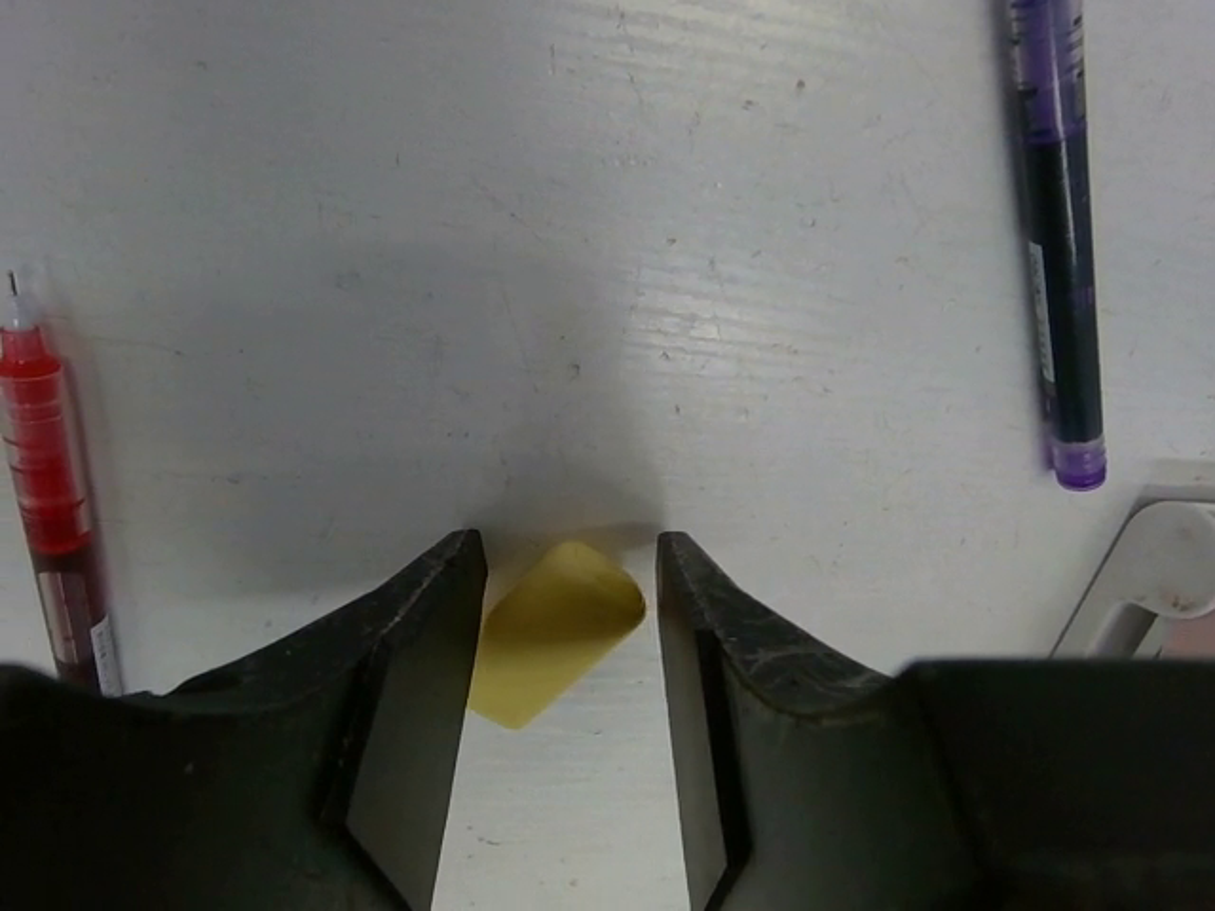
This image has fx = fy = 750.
Please tell me how long the yellow marker at 576,602 is. Answer in centimetres. Tell me briefly. -> About 4 cm, I think.
Depth reading at the yellow marker at 576,602? Answer in centimetres. Tell me briefly. -> Roughly 15 cm.
Need depth of the purple pen at 1056,312 from the camera. Answer in centimetres. Tell me briefly. -> 14 cm.
